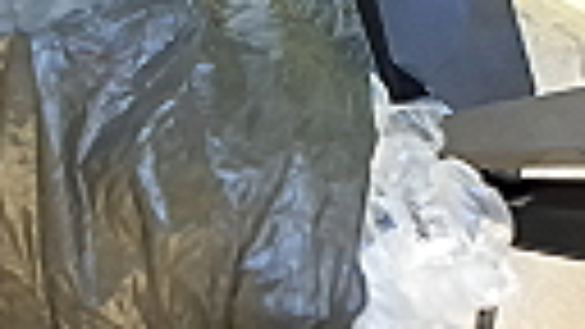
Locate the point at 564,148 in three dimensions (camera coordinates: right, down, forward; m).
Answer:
(0.121, -0.007, 0.189)

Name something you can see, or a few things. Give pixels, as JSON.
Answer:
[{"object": "trash bag", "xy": [157, 157]}]

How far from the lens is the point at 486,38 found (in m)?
0.569

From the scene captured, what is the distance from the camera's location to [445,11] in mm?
548

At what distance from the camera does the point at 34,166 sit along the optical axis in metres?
0.124

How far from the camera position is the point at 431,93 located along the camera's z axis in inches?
20.63

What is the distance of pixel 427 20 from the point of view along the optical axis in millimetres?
534

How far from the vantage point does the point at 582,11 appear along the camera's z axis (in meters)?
1.033

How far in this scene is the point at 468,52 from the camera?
55.6 centimetres

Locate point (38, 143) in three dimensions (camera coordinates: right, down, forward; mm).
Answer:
(-78, -6, 125)

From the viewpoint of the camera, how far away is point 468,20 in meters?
0.561
